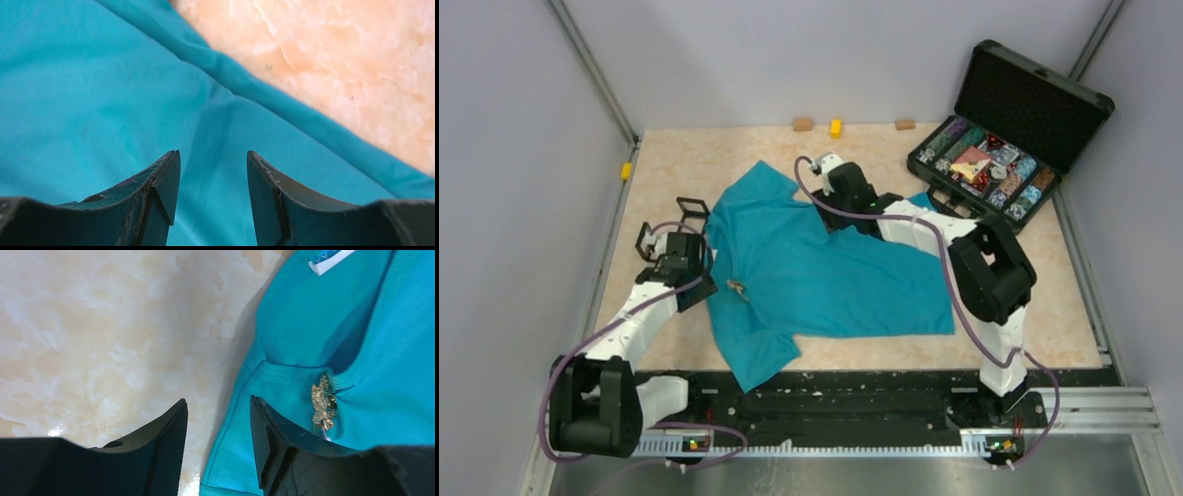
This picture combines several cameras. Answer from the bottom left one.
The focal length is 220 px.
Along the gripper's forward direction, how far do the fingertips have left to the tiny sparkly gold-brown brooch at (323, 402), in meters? Along the tool axis, the tiny sparkly gold-brown brooch at (323, 402) sits beyond the tool tip by 0.013 meters.
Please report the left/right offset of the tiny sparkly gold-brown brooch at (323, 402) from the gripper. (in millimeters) The left/right displacement of the tiny sparkly gold-brown brooch at (323, 402) relative to the tool tip is 81 millimeters to the right.
